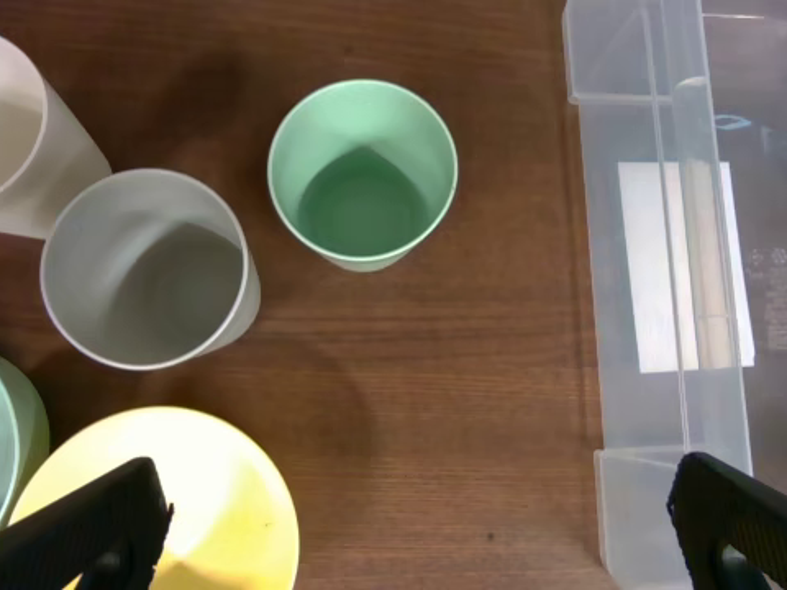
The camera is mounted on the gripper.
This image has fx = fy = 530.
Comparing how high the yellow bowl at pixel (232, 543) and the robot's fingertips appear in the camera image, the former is lower.
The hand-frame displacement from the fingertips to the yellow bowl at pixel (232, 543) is 9.7 cm left, 15.8 cm down and 11.5 cm forward.
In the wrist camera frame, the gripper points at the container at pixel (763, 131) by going up.
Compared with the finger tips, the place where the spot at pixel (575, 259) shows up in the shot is higher.
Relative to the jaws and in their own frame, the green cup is 3.4 cm left, 0.5 cm up and 22.4 cm forward.
